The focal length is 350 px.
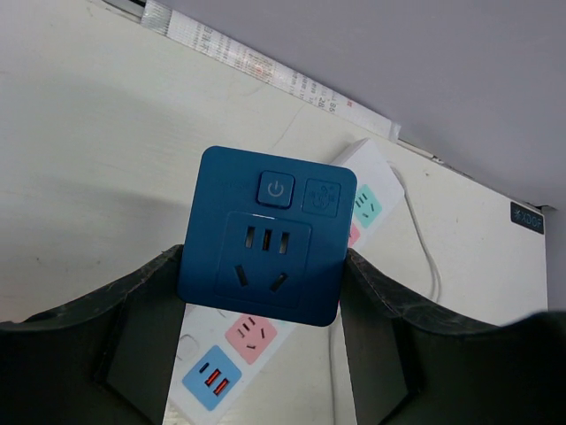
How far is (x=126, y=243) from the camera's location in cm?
26.2

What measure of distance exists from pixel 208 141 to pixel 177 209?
6.7 cm

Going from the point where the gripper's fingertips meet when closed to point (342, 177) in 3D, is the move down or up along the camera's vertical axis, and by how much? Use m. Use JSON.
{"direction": "up", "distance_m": 0.031}

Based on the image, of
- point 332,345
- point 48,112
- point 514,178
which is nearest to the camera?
point 48,112

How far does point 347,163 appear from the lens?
1.122ft

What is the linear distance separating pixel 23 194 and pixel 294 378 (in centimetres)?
26.5

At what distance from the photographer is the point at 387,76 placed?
352mm

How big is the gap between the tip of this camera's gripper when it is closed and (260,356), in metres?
0.15

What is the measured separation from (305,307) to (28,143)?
0.23 meters

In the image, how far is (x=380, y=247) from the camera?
1.290ft

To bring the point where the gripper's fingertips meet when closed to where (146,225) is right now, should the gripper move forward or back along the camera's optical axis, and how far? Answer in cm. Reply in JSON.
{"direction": "forward", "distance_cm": 12.1}

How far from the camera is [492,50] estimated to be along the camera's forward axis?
0.956 feet

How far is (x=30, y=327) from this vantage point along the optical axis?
2.41 inches

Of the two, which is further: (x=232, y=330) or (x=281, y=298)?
(x=232, y=330)

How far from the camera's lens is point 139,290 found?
95 mm

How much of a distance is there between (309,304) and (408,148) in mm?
400

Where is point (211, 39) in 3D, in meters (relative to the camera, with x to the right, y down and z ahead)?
(-0.060, -0.165, 0.323)

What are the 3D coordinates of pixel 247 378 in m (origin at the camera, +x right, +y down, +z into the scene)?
(-0.022, 0.124, 0.265)

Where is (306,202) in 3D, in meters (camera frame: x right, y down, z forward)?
(0.011, -0.005, 0.129)

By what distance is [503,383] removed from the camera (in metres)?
0.04

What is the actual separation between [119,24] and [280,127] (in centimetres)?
16.1

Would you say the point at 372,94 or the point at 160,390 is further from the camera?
the point at 372,94

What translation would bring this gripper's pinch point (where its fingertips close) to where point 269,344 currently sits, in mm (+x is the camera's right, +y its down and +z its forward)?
(0, 87, 128)

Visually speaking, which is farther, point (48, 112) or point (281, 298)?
point (48, 112)

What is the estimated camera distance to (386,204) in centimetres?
36.4

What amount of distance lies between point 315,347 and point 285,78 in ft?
0.90

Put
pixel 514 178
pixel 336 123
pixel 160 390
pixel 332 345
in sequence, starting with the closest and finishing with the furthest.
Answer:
1. pixel 160 390
2. pixel 332 345
3. pixel 336 123
4. pixel 514 178
